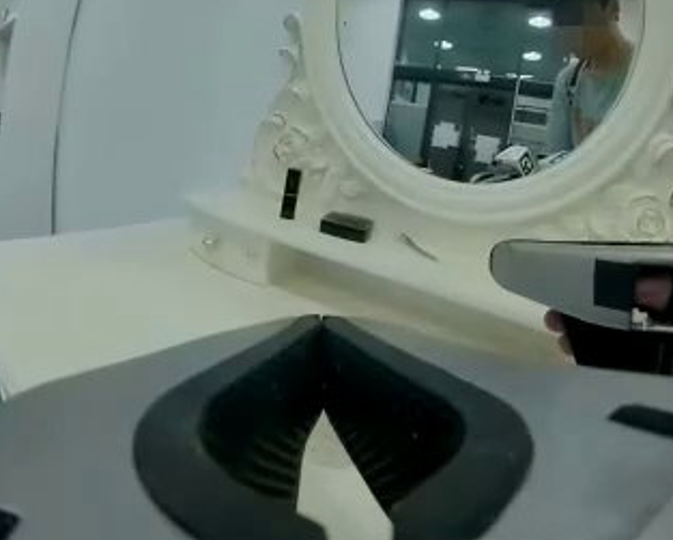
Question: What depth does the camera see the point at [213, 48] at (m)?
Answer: Maybe 0.536 meters.

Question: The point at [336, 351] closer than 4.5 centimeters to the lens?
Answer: no

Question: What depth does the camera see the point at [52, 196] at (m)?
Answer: 1.074 meters.

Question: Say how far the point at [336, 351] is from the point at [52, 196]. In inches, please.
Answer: Looks like 60.8 inches.

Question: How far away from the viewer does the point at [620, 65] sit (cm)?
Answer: I'd estimate 26.9 centimeters.

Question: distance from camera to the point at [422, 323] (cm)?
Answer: Maybe 44.2 centimeters.

